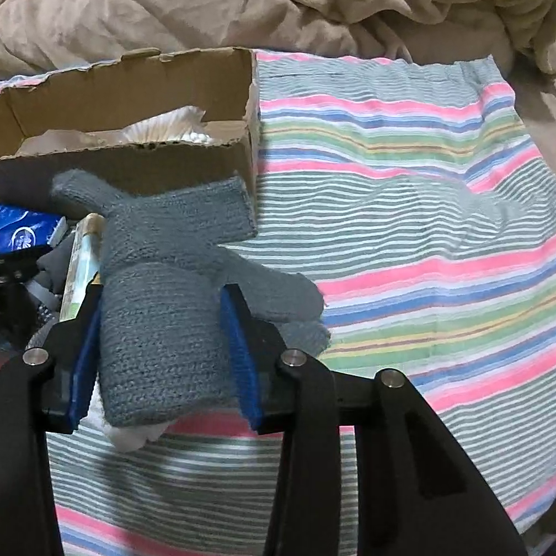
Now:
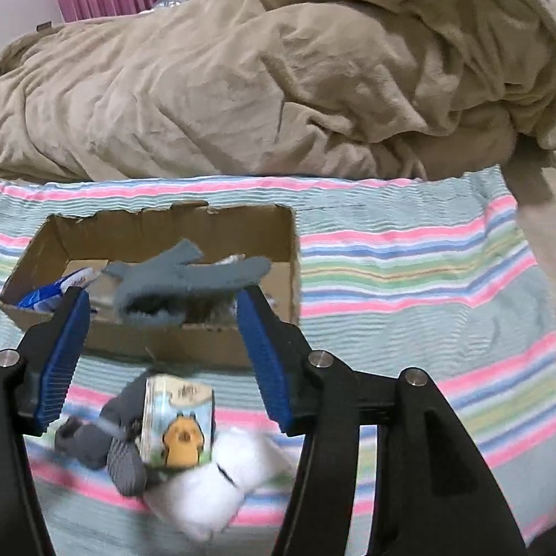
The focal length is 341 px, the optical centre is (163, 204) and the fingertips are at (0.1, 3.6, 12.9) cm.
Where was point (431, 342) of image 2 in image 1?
[428, 217]
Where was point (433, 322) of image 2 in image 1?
[428, 196]
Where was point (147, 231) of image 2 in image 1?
[100, 90]
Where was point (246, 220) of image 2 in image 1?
[202, 66]
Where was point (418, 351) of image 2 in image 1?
[413, 223]
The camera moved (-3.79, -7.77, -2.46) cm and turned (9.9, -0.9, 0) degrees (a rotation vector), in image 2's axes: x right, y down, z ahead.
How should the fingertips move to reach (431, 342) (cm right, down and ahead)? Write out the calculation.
In image 1: (428, 217)
Lens distortion: too large to triangulate
Depth by eye ≈ 19.5 cm
Right of the camera ≈ 21.8 cm
Down from the camera ≈ 11.2 cm
From the fingertips = (right, down, depth) − fingertips = (21.8, 11.2, 19.5) − (0.1, 3.6, 12.9) = (21.7, 7.6, 6.6) cm
Between the fingers? no
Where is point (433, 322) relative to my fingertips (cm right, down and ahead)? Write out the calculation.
In image 1: (428, 196)
Lens distortion: too large to triangulate
Depth by eye ≈ 20.9 cm
Right of the camera ≈ 23.0 cm
Down from the camera ≈ 10.1 cm
From the fingertips = (right, down, depth) − fingertips = (23.0, 10.1, 20.9) − (0.1, 3.6, 12.9) = (22.9, 6.5, 8.0) cm
Between the fingers? no
